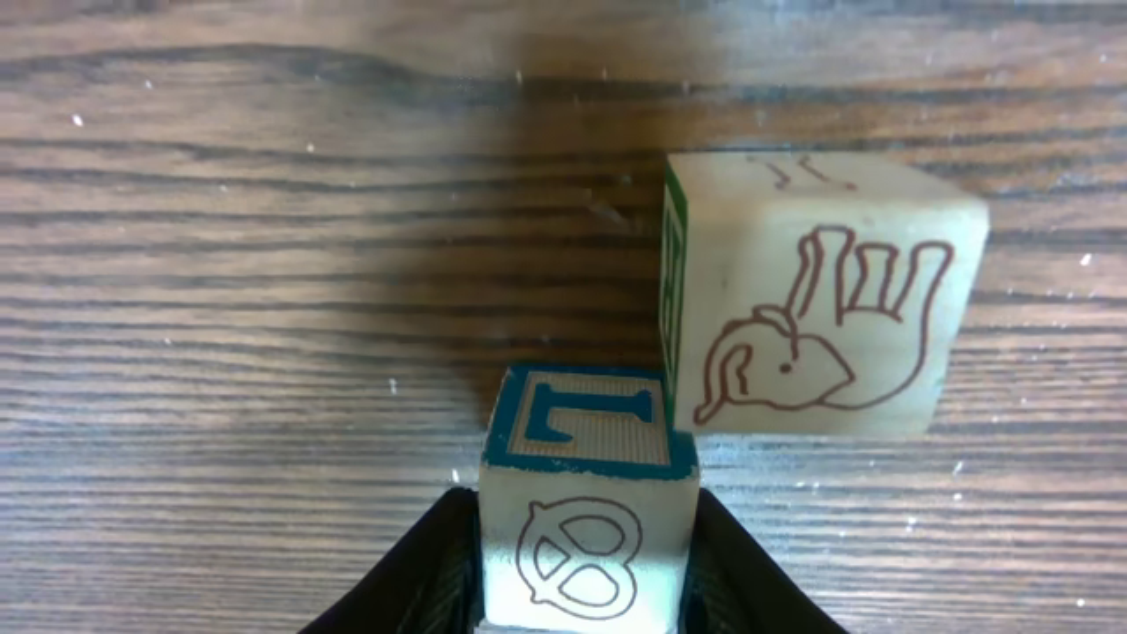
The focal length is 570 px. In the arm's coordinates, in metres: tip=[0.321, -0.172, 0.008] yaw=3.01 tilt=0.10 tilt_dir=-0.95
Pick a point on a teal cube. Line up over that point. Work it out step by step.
Teal cube: pixel (590, 423)
Spot straight below the gripper: (559, 520)
Gap right in the image: about 0.005 m
Gap up in the image: about 0.021 m
Image right, in the arm's axes = (cos(yaw), sin(yaw)) = (cos(3.01), sin(3.01)) = (-0.991, 0.131)
Image up, in the arm's axes = (-sin(yaw), cos(yaw)) = (-0.131, -0.991)
Move = gap right * image right + gap up * image up = 0.005 * (-0.991, 0.131) + 0.021 * (-0.131, -0.991) = (-0.008, -0.020) m
Target = tip + move = (0.321, -0.172) + (-0.008, -0.020) = (0.313, -0.192) m
Distance to move = sqrt((-0.008)^2 + (-0.020)^2) = 0.022 m
Lined up before the move (within 0.02 m)? 0.022 >= 0.02, so no
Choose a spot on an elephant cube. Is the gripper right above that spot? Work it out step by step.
Elephant cube: pixel (819, 289)
Spot straight below the gripper: (559, 520)
Gap right in the image: about 0.029 m
Gap up in the image: about 0.047 m
Image right, in the arm's axes = (cos(yaw), sin(yaw)) = (cos(3.01), sin(3.01)) = (-0.991, 0.131)
Image up, in the arm's axes = (-sin(yaw), cos(yaw)) = (-0.131, -0.991)
Move = gap right * image right + gap up * image up = 0.029 * (-0.991, 0.131) + 0.047 * (-0.131, -0.991) = (-0.035, -0.043) m
Target = tip + move = (0.321, -0.172) + (-0.035, -0.043) = (0.286, -0.215) m
Distance to move = sqrt((-0.035)^2 + (-0.043)^2) = 0.055 m
Lined up (within 0.02 m)? 0.055 >= 0.02, so no
